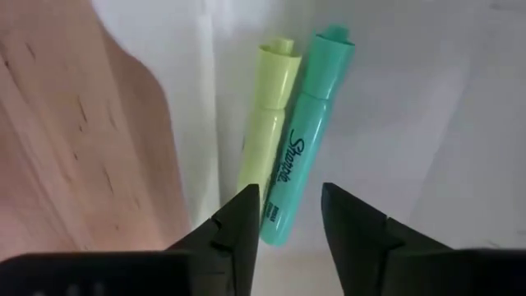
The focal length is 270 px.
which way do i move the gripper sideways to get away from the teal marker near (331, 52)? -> left
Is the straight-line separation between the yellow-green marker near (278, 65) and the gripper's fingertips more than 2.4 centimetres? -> yep
